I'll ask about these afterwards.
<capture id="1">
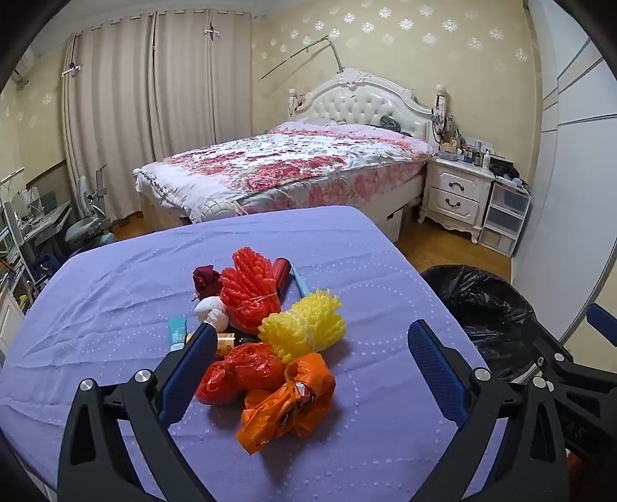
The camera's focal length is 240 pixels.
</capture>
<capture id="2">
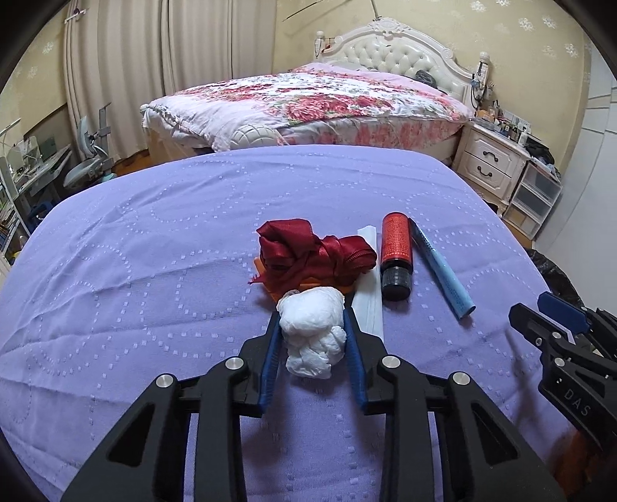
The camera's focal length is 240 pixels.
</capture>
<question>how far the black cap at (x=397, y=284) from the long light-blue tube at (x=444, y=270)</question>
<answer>4 cm</answer>
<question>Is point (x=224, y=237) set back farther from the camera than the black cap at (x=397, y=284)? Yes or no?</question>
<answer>yes</answer>
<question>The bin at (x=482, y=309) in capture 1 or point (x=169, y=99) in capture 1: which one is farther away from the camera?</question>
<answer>point (x=169, y=99) in capture 1</answer>
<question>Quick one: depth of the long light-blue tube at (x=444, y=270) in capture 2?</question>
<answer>15 cm</answer>
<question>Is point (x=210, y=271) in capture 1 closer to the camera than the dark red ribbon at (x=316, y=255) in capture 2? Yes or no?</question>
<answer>no</answer>
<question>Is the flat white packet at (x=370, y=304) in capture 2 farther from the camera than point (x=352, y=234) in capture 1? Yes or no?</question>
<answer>no</answer>
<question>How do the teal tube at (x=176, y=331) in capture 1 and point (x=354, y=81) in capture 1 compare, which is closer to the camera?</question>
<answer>the teal tube at (x=176, y=331) in capture 1</answer>
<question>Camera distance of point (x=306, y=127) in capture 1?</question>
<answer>211 cm</answer>
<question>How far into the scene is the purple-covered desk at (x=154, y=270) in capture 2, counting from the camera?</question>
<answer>16 cm</answer>
